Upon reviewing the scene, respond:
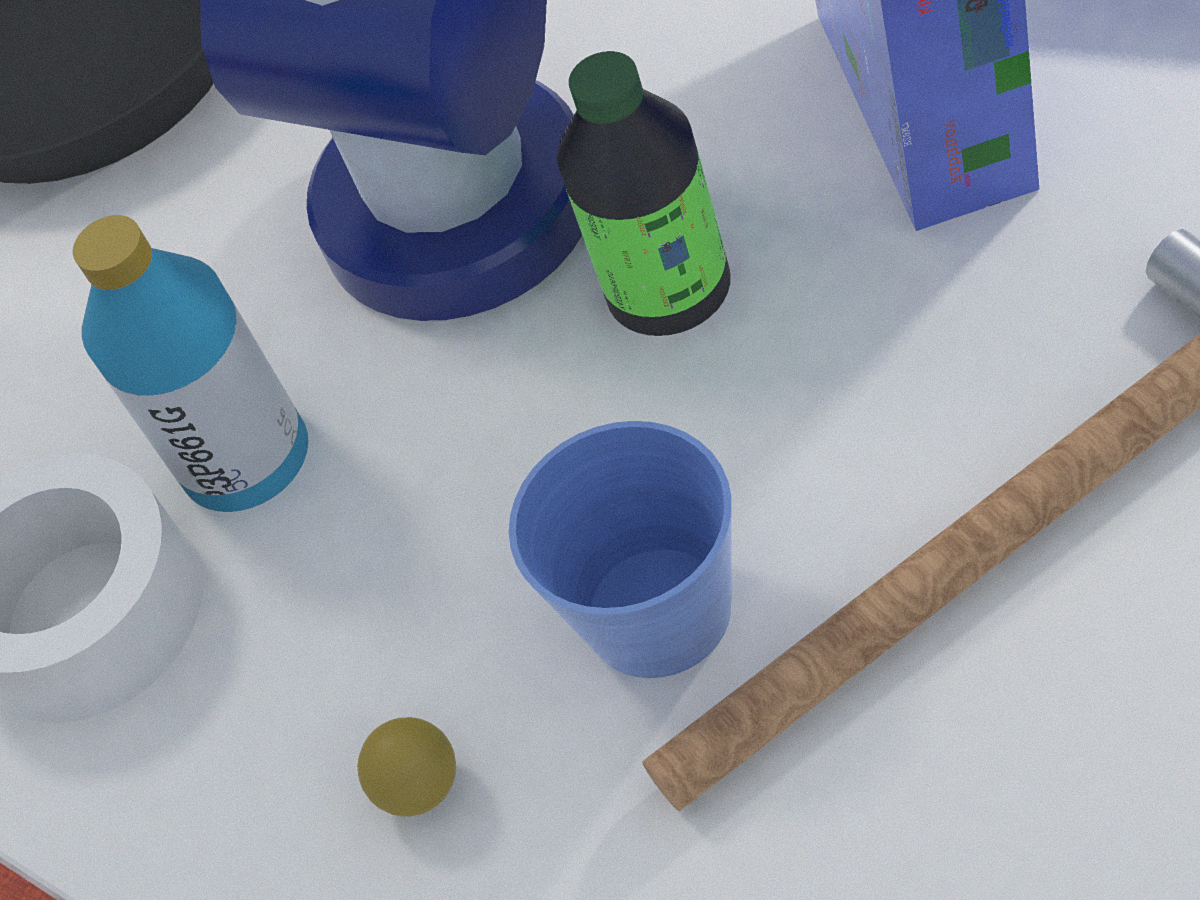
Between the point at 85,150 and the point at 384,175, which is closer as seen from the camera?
the point at 384,175

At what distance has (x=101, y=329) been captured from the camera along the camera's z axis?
88.4 cm

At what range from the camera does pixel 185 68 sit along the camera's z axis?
3.580 feet

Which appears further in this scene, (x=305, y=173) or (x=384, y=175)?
(x=305, y=173)

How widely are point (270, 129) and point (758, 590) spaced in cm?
40.9

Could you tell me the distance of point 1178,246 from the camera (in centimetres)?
90.7

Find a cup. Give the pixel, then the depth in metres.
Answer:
[630,544], 0.902 metres

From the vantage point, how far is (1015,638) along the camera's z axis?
0.85 m

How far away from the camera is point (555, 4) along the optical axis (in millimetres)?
1122

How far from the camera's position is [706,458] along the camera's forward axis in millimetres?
836

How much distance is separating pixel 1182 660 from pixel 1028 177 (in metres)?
0.26

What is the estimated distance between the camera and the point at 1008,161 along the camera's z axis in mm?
954

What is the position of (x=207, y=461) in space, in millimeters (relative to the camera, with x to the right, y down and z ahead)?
(-178, 5, 940)

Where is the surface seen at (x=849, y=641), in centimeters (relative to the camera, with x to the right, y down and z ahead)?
(10.1, 7.7, 83.7)

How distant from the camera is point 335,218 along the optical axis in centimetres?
101.9

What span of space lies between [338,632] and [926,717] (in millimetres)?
265

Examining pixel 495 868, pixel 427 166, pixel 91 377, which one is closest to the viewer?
pixel 495 868

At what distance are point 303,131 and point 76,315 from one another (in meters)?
0.16
